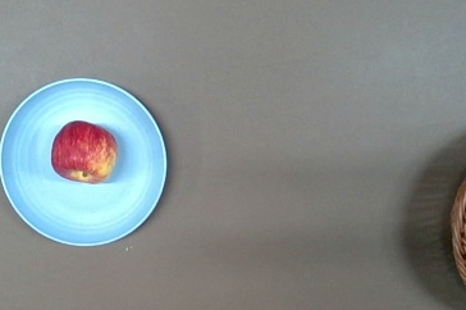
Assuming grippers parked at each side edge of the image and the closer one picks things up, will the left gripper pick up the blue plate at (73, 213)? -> yes
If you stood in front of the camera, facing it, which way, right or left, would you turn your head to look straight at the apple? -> right
